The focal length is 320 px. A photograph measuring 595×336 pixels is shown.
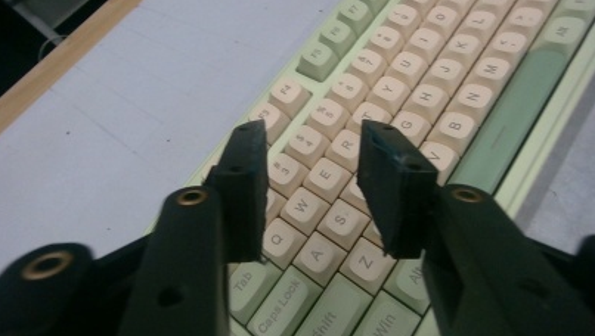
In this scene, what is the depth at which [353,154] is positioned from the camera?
0.155 metres

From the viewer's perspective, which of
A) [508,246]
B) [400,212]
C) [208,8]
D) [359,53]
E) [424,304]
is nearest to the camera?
[508,246]

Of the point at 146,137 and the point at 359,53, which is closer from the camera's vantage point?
the point at 359,53

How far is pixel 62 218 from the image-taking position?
226 mm

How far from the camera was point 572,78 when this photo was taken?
6.03 inches

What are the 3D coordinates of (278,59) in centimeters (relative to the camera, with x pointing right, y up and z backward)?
(-1.5, 8.2, -24.3)

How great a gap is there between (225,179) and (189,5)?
11.53 inches

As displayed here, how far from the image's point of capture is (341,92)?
6.62 inches

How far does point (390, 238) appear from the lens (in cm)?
8.7

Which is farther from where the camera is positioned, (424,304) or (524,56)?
(524,56)

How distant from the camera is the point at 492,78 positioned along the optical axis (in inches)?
6.07

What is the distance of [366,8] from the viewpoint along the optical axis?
189mm

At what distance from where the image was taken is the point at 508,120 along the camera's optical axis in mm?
145

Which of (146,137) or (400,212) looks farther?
(146,137)

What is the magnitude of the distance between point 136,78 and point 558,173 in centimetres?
30.5

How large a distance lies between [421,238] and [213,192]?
5.6 cm

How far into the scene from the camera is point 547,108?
149 mm

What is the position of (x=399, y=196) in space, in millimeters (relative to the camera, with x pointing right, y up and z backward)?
(26, -7, -81)

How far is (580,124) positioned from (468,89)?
0.064m

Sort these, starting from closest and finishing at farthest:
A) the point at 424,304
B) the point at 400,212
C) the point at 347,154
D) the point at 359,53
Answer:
the point at 400,212 → the point at 424,304 → the point at 347,154 → the point at 359,53

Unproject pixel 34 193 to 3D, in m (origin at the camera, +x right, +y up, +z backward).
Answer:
(-0.203, -0.020, -0.245)

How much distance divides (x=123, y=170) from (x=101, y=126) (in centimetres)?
5.8

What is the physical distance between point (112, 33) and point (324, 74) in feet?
0.851
